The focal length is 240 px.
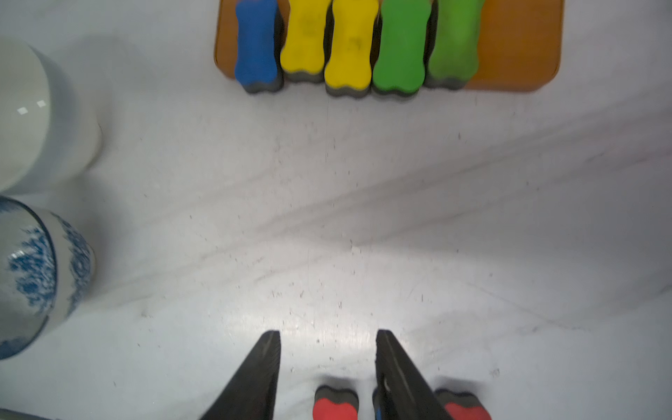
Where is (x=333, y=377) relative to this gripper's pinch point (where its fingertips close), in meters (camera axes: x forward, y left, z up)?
(0.109, -0.005, -0.085)

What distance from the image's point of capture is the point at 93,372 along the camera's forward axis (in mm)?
228

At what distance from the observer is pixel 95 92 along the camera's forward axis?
9.55 inches

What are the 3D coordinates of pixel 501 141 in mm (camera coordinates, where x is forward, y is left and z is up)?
(200, -149, 54)

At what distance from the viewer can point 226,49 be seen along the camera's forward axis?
219 mm

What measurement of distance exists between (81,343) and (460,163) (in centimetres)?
39.1

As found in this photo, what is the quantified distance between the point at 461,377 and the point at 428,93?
8.90 inches

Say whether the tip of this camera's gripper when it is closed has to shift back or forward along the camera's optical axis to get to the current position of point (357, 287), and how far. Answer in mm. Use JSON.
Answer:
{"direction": "forward", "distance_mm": 111}

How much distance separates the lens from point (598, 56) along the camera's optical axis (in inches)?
7.69

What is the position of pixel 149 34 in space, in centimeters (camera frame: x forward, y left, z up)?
(23.9, 18.0, 16.7)

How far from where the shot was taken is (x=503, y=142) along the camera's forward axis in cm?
20.0

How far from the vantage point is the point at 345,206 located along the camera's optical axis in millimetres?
210

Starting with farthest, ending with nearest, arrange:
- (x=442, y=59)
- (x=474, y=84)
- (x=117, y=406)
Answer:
1. (x=117, y=406)
2. (x=474, y=84)
3. (x=442, y=59)

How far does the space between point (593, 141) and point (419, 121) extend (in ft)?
0.459

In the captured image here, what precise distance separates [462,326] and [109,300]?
32.8 cm

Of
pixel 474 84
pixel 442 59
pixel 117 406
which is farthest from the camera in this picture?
pixel 117 406

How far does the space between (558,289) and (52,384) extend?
470 mm

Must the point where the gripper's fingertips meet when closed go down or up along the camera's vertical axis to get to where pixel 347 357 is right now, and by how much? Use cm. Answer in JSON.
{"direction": "down", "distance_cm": 6.8}

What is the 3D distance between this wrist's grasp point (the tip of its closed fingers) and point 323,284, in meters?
0.114

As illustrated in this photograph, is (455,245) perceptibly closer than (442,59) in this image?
No

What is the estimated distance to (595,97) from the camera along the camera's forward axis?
0.194m

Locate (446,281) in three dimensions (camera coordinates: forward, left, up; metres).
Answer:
(0.199, -0.101, -0.057)

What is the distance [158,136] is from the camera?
0.232m

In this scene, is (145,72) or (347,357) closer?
(347,357)

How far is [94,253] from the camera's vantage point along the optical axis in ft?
0.767

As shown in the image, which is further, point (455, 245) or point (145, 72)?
point (145, 72)

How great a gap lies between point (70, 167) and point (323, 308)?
255 mm
